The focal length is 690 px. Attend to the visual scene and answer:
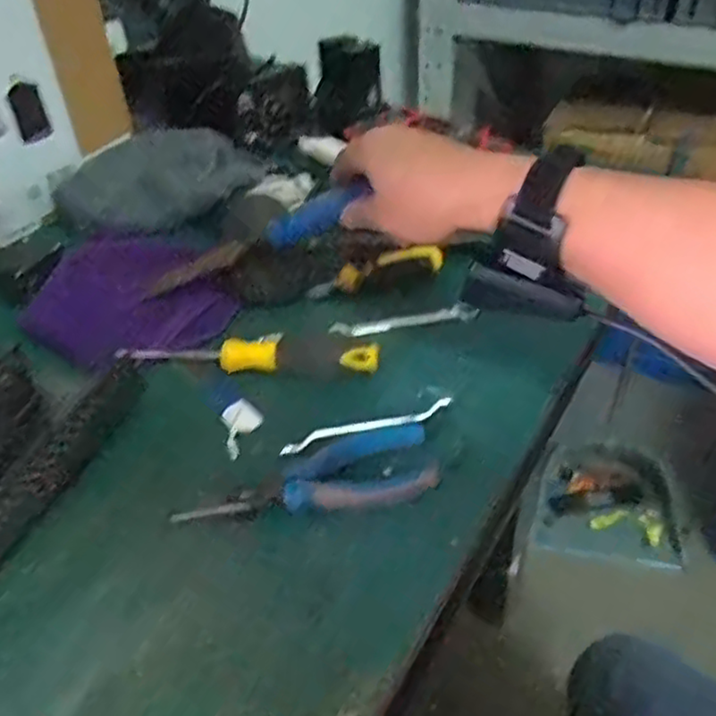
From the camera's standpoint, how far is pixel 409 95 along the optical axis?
6.014 ft

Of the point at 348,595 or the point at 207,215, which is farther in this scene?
the point at 207,215

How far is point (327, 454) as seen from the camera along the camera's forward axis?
433 millimetres

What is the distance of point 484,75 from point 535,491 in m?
1.00

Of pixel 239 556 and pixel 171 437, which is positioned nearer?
pixel 239 556

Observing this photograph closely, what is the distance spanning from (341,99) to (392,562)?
2.208 feet

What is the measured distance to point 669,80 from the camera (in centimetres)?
145.8

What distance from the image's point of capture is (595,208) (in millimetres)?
353

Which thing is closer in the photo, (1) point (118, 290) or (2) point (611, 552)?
(1) point (118, 290)

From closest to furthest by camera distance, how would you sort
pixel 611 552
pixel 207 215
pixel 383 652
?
pixel 383 652
pixel 207 215
pixel 611 552

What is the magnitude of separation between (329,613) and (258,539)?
0.06 metres

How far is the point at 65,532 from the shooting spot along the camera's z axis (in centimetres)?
40.4

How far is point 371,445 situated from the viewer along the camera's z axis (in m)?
0.44

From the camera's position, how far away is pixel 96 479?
1.405 ft

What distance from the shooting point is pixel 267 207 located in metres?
0.66

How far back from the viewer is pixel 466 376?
48.2 centimetres

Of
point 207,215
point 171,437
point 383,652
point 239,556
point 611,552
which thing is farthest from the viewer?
point 611,552

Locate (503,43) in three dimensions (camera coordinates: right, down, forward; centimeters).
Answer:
(34.2, -73.9, 161.6)

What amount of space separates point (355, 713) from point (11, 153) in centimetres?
58.0

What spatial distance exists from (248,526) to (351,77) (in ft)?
2.07

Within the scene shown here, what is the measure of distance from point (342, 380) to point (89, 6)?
1.547 feet

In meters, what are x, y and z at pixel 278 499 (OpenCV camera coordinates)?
(-0.047, 0.084, 0.411)

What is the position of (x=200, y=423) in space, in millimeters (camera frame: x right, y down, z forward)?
(-109, 45, 477)
